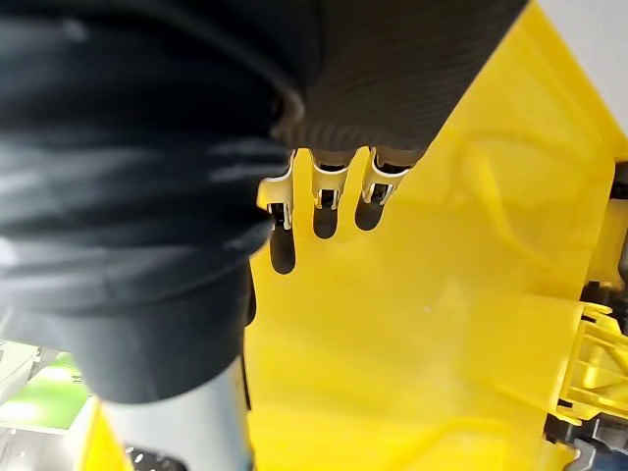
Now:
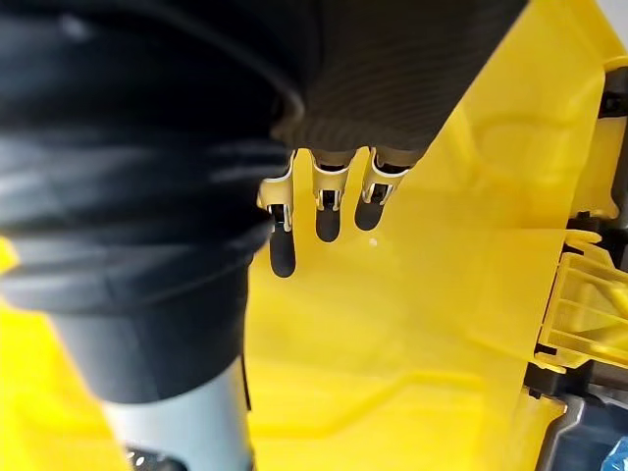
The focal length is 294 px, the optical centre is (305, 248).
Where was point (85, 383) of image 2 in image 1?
on the gripper
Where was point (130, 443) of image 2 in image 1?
on the gripper
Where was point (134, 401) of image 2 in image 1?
on the gripper
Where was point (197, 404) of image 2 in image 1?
on the gripper
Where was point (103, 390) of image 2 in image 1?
on the gripper
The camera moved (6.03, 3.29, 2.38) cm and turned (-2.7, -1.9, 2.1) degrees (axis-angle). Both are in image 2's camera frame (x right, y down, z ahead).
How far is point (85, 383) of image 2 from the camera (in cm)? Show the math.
In image 1: it moves with the camera, so can't triangulate
Depth ≈ 6.0 cm
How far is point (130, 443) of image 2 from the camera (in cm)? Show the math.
In image 1: it moves with the camera, so can't triangulate
Depth ≈ 6.3 cm
